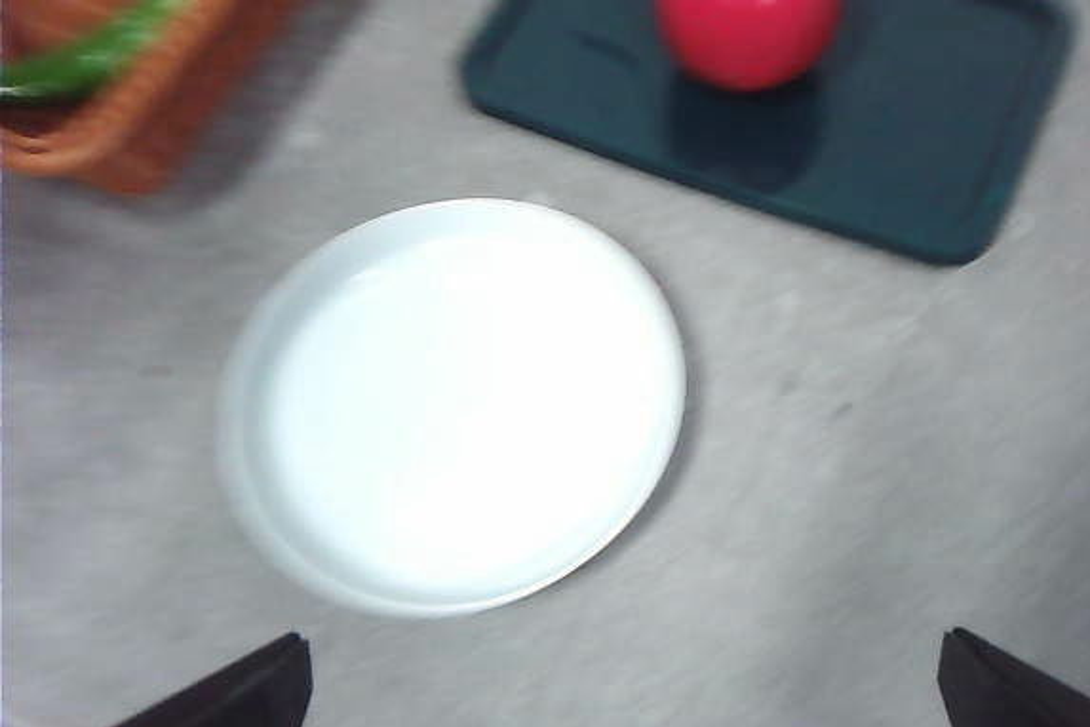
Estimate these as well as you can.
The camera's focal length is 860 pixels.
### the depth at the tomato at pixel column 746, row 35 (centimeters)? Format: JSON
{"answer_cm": 35.8}

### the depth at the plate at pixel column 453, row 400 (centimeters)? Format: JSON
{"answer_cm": 36.2}

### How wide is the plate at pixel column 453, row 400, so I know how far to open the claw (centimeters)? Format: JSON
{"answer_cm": 19.9}

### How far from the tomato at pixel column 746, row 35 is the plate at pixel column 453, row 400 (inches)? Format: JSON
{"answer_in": 7.7}

